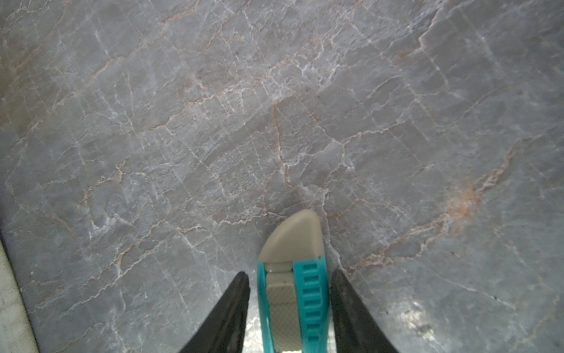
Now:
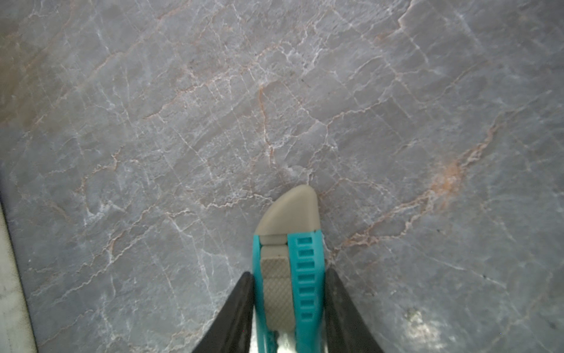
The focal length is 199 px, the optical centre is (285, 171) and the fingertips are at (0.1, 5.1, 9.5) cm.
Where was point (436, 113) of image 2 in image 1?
[454, 136]
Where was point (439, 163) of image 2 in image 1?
[455, 187]
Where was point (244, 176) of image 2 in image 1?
[258, 193]
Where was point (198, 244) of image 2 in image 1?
[211, 261]
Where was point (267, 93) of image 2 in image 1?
[282, 109]
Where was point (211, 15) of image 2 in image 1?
[220, 21]
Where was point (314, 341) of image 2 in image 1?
out of view
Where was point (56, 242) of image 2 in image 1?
[60, 255]
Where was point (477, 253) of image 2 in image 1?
[489, 275]
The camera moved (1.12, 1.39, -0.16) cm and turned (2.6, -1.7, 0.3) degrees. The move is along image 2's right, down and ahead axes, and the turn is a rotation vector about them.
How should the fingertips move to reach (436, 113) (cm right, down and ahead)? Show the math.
Match in image 1: (454, 136)
Lens distortion: small
Corrected for the turn = (454, 136) rotated by (-2.6, 1.7, -0.3) degrees = (463, 144)
Parallax in y = 144 − 113 = 31 px
Pixels from centre = 144 − 171 = -27 px
Depth = (focal length × move down − pixels from centre × move ahead) ÷ parallax = (199 × 1.39 − (-27) × (-0.16)) ÷ 31 = (276.61 − 4.32) ÷ 31 = 272.29 ÷ 31 = 8.8 cm
Right of the camera ≈ 6.7 cm
Down from the camera ≈ -2.4 cm
Offset = (right, down, depth) − fingertips = (6.7, -2.4, 8.8) − (0.1, 5.1, 9.5) = (6.6, -7.5, -0.7) cm
Would closing now pinch that exact spot? no
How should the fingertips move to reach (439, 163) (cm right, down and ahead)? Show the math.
Match in image 1: (455, 187)
Lens distortion: small
Corrected for the turn = (455, 187) rotated by (-2.6, 1.7, -0.3) degrees = (466, 196)
Parallax in y = 196 − 163 = 33 px
Pixels from centre = 196 − 171 = 25 px
Depth = (focal length × move down − pixels from centre × move ahead) ÷ parallax = (199 × 1.39 − 25 × (-0.16)) ÷ 33 = (276.61 − (-4)) ÷ 33 = 280.61 ÷ 33 = 8.5 cm
Right of the camera = (x − centre x) × depth ÷ focal length = (439 − 285) × 8.5 ÷ 199 = 6.6 cm
Down from the camera = (y − centre y) × depth ÷ focal length = (163 − 171) × 8.5 ÷ 199 = -0.3 cm
Offset = (right, down, depth) − fingertips = (6.6, -0.3, 8.5) − (0.1, 5.1, 9.5) = (6.5, -5.4, -1.0) cm
Would closing now pinch that exact spot? no
